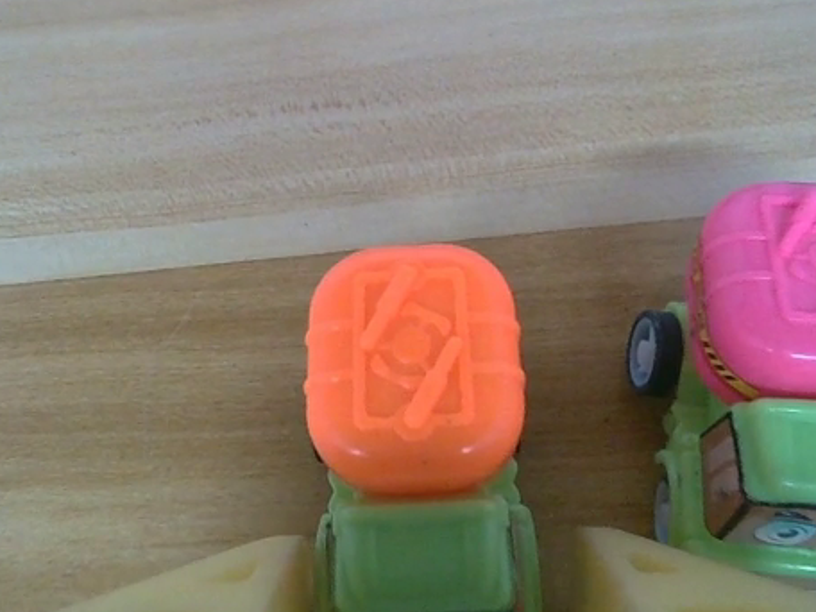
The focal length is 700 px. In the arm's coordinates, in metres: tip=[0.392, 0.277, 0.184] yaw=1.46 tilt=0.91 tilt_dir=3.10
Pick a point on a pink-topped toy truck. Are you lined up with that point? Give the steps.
Pink-topped toy truck: pixel (809, 335)
Going straight down, the gripper lands at: (442, 565)
Offset right in the image ≈ 0.044 m
Offset up in the image ≈ 0.020 m
Image right, in the arm's axes = (cos(yaw), sin(yaw)) = (cos(1.46), sin(1.46)) = (0.111, 0.994)
Image up, in the arm's axes = (-sin(yaw), cos(yaw)) = (-0.994, 0.111)
Move = offset right × image right + offset up × image up = 0.044 × (0.111, 0.994) + 0.020 × (-0.994, 0.111) = (-0.015, 0.046) m
Target = tip + move = (0.392, 0.277) + (-0.015, 0.046) = (0.377, 0.323) m
Distance to move = √((-0.015)² + 0.046²) = 0.048 m
Lined up (within 0.02 m)? 0.048 ≥ 0.02, so no
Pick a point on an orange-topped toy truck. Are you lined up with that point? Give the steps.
Orange-topped toy truck: pixel (417, 383)
Going straight down, the gripper lands at: (442, 565)
Offset right in the image ≈ 0.000 m
Offset up in the image ≈ 0.016 m
Image right, in the arm's axes = (cos(yaw), sin(yaw)) = (cos(1.46), sin(1.46)) = (0.111, 0.994)
Image up, in the arm's axes = (-sin(yaw), cos(yaw)) = (-0.994, 0.111)
Move = offset right × image right + offset up × image up = 0.000 × (0.111, 0.994) + 0.016 × (-0.994, 0.111) = (-0.016, 0.002) m
Target = tip + move = (0.392, 0.277) + (-0.016, 0.002) = (0.376, 0.279) m
Distance to move = √((-0.016)² + 0.002²) = 0.016 m
Lined up (within 0.02 m)? 0.016 < 0.02, so yes
